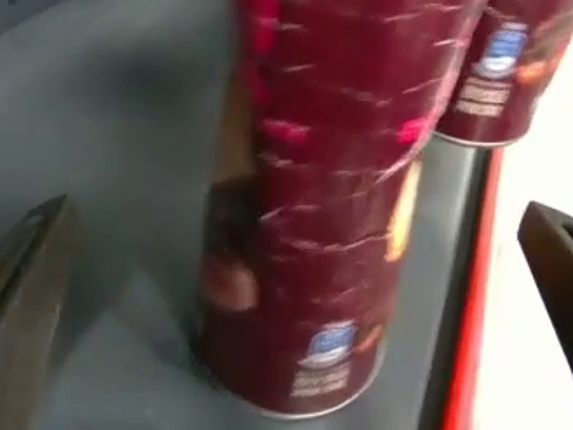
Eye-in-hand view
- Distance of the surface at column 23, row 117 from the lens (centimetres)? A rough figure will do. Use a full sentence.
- The surface at column 23, row 117 appears at a camera distance of 30cm.
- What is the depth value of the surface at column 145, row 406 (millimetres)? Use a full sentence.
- In camera coordinates, the surface at column 145, row 406 has a depth of 190mm.
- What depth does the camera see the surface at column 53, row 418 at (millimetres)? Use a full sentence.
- In camera coordinates, the surface at column 53, row 418 has a depth of 182mm.
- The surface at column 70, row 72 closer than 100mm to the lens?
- nope
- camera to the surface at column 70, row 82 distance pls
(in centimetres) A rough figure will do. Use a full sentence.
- The surface at column 70, row 82 has a depth from the camera of 32cm.
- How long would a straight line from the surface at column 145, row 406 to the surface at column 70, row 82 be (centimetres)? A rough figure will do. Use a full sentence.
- Taking depth into account, the surface at column 145, row 406 and the surface at column 70, row 82 are 21cm apart.
